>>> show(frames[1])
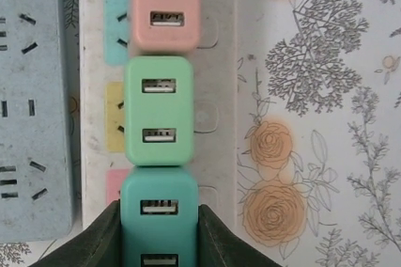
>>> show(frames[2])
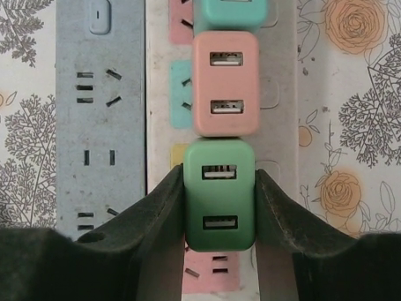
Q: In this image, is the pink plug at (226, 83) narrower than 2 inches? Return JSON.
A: {"estimate": true}
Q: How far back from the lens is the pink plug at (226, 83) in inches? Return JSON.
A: {"estimate_in": 5.1}
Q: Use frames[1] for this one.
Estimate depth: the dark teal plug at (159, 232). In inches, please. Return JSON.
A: {"estimate_in": 4.9}
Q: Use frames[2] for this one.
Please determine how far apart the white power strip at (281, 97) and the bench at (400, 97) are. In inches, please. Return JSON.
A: {"estimate_in": 3.5}
